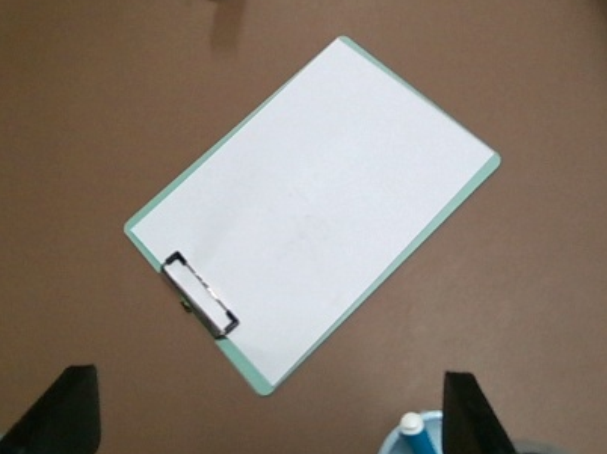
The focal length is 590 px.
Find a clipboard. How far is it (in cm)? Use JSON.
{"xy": [286, 225], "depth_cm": 55.8}
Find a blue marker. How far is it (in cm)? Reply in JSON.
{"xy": [412, 432], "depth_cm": 36.8}
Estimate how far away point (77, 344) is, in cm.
54.2
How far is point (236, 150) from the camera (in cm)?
59.9
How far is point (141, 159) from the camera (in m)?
0.614
